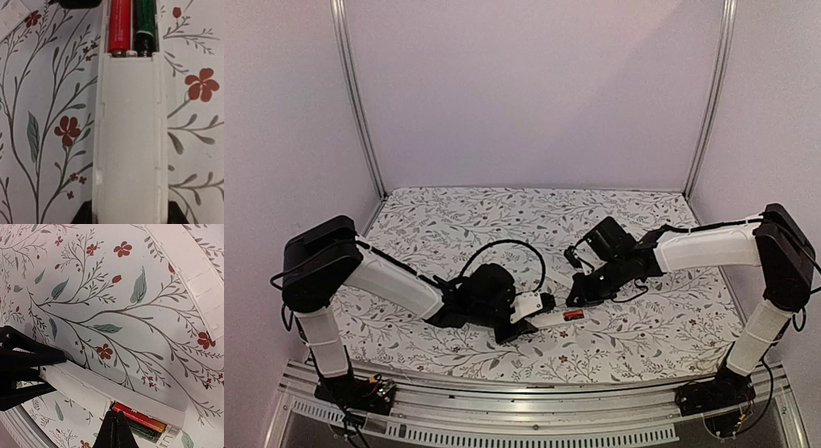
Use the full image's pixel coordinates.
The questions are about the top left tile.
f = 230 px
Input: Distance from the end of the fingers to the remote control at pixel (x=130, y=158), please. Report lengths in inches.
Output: 1.2 in
